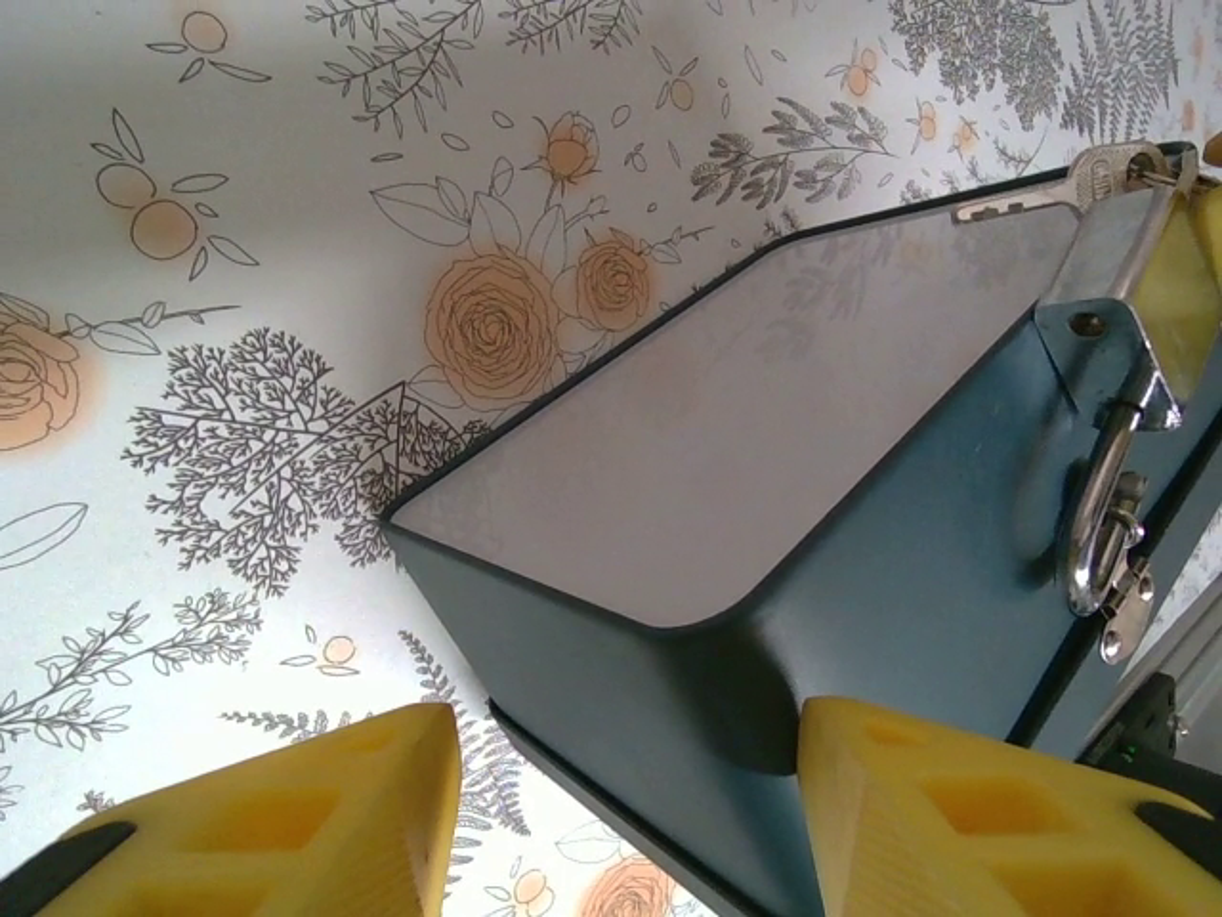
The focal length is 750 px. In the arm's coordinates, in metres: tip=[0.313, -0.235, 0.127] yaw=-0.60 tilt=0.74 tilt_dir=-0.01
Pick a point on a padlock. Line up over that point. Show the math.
Padlock: pixel (1104, 245)
Where the gripper would land: (356, 577)
Error right in the picture: about 0.076 m
Error up in the picture: about 0.064 m
Picture right, in the arm's axes = (cos(yaw), sin(yaw)) = (cos(-0.60), sin(-0.60)) = (0.825, -0.565)
Picture up, in the arm's axes = (-sin(yaw), cos(yaw)) = (0.565, 0.825)
Move = error right * picture right + error up * picture up = 0.076 * (0.825, -0.565) + 0.064 * (0.565, 0.825) = (0.099, 0.010) m
New position = tip + move = (0.313, -0.235) + (0.099, 0.010) = (0.412, -0.225) m
Distance to move = sqrt(0.099^2 + 0.010^2) = 0.100 m
Already lined up (within 0.02 m)? 0.100 >= 0.02, so no
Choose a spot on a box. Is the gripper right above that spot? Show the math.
Box: pixel (764, 421)
Where the gripper would land: (356, 577)
Error right in the picture: about 0.041 m
Error up in the picture: about 0.038 m
Picture right, in the arm's axes = (cos(yaw), sin(yaw)) = (cos(-0.60), sin(-0.60)) = (0.825, -0.565)
Picture up, in the arm's axes = (-sin(yaw), cos(yaw)) = (0.565, 0.825)
Move = error right * picture right + error up * picture up = 0.041 * (0.825, -0.565) + 0.038 * (0.565, 0.825) = (0.055, 0.008) m
New position = tip + move = (0.313, -0.235) + (0.055, 0.008) = (0.368, -0.227) m
Distance to move = sqrt(0.055^2 + 0.008^2) = 0.056 m
Lined up (within 0.02 m)? 0.056 >= 0.02, so no
